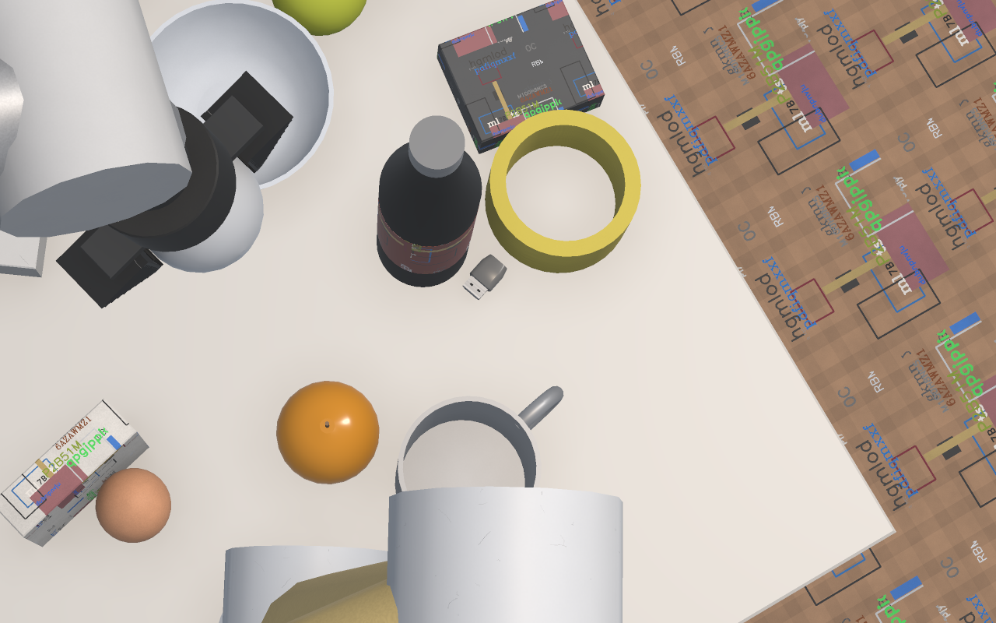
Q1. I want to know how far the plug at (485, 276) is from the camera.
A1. That's 1.26m.

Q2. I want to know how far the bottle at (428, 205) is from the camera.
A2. That's 1.10m.

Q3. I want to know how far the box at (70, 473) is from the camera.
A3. That's 1.15m.

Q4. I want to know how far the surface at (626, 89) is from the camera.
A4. That's 1.30m.

